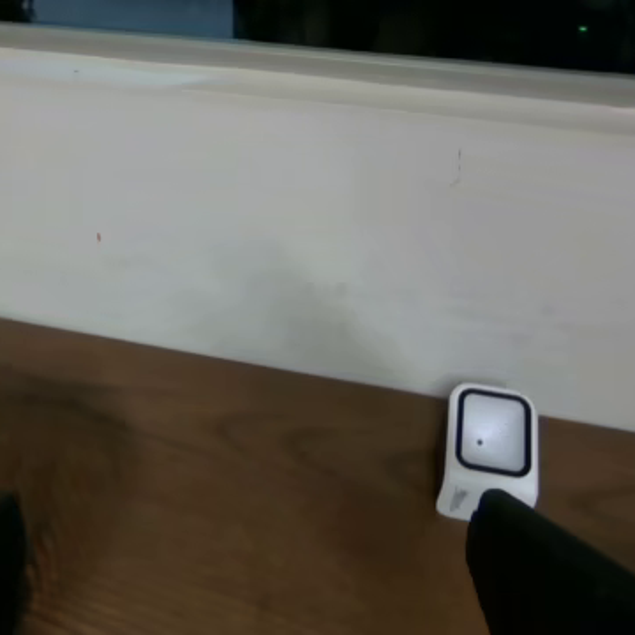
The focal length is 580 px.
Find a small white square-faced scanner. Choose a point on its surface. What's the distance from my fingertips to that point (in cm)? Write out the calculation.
Where the fingertips would meet: at (236, 520), depth ~ 9.5 cm
Small white square-faced scanner: at (491, 422), depth ~ 58.4 cm
Forward = object depth - fingertip depth = 58.4 - 9.5 = 48.9 cm
Right of the fingertips ~ 25.5 cm
Down from the fingertips ~ 7.3 cm
Straight-line distance = sqrt(forward**2 + right**2 + down**2) = sqrt(48.9**2 + 25.5**2 + 7.3**2) = 55.6 cm
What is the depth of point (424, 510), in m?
0.604
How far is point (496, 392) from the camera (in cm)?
59.8
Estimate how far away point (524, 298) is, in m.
0.573
